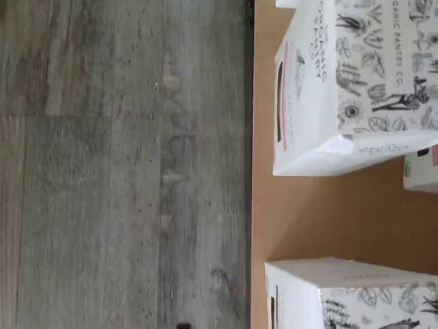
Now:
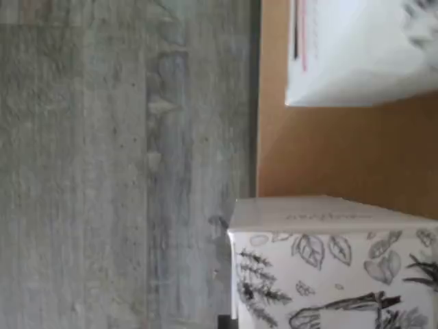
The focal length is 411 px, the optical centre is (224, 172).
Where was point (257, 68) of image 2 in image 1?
[250, 147]
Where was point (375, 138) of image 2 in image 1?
[344, 201]
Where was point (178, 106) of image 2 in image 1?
[187, 177]
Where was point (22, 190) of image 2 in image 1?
[55, 249]
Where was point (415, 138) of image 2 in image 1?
[375, 200]
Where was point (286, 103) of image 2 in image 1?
[273, 173]
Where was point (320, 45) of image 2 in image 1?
[295, 133]
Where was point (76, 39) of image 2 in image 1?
[106, 126]
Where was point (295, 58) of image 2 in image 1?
[278, 141]
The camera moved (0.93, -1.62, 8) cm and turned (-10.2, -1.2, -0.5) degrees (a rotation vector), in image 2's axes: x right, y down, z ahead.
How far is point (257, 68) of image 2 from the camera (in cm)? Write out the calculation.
Same point in image 1: (250, 147)
Lens distortion: small
With the camera's turn undone = (250, 147) rotated by (10.2, 1.2, 0.5) degrees = (260, 72)
Parallax in y = 72 - 68 = 4 px, too small to triangulate
Depth by eye ≈ 37.8 cm
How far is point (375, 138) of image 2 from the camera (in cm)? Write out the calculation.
Same point in image 1: (344, 201)
Lens distortion: small
With the camera's turn undone = (344, 201) rotated by (10.2, 1.2, 0.5) degrees = (354, 129)
Parallax in x = 354 - 375 = -21 px
Pixels from centre = 354 - 224 = 130 px
Depth = (focal length × move right - pixels from centre × move ahead) / parallax = (411 × 0.93 - 130 × 8) / (-21) = (382.23 - 1040) / (-21) = -657.77 / (-21) = 31.3 cm
